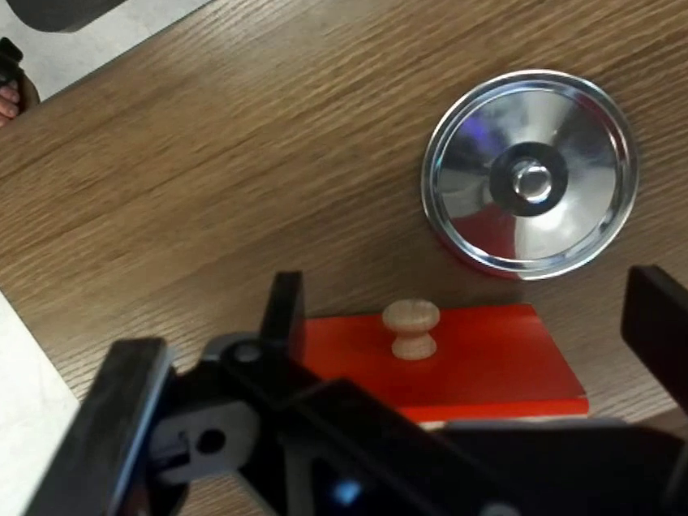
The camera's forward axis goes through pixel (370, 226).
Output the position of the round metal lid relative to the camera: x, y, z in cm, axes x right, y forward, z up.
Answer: [7.0, 25.3, 2.0]
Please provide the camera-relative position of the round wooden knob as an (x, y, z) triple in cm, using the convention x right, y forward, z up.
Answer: [1.9, 24.7, -3.7]
